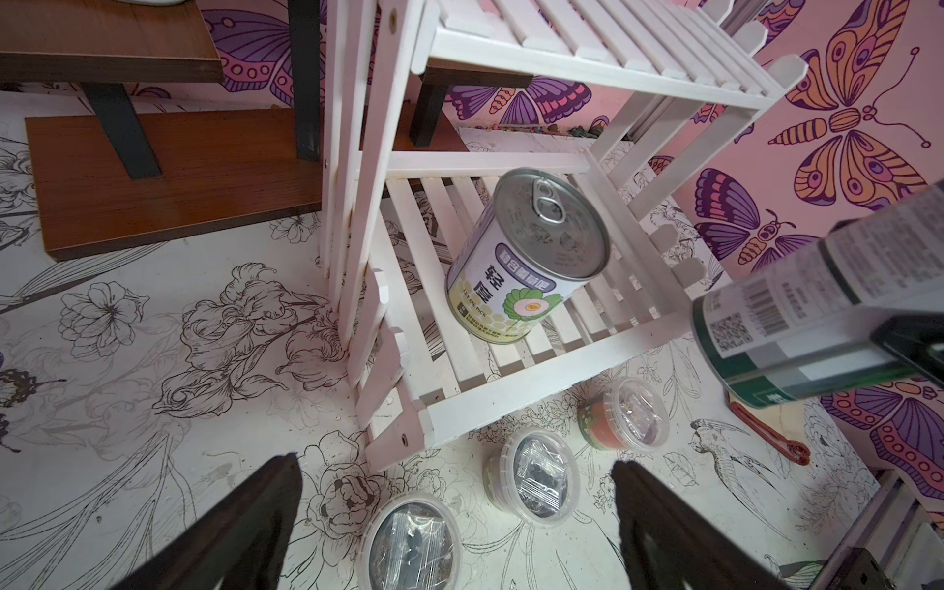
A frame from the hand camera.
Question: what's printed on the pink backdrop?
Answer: it has big butterflies in purple and orange printed on it.

Question: How far left/right must the TCP travel to sit in line with the green can at (776, 327) in centimetres?
Answer: right 17.1

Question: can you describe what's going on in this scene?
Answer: a white slatted rack stands on a table with a can sitting on it, and three small clear-lidded tubs are on the surface in front. a white and green container comes in from the right, and a dark brown wooden stand is behind on the left. two blurry dark gripper fingers show at the bottom.

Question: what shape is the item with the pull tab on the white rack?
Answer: a short cylinder

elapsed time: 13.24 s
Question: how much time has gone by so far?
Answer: 13.24 seconds have gone by.

